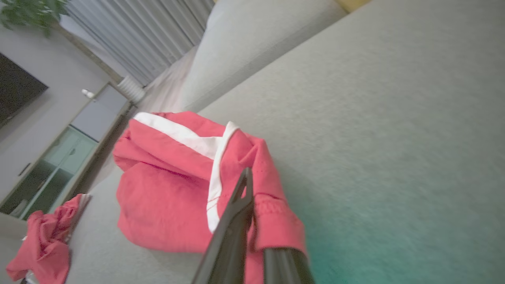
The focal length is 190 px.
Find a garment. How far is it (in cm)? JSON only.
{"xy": [183, 156], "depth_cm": 16.7}
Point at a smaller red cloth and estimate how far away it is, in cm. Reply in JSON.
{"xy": [42, 256], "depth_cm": 30.5}
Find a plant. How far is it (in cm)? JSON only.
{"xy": [41, 18], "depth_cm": 220.9}
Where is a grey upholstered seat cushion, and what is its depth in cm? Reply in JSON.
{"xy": [374, 107], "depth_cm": 16.8}
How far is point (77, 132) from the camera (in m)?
1.999
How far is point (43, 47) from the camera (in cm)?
234.5
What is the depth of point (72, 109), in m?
2.399
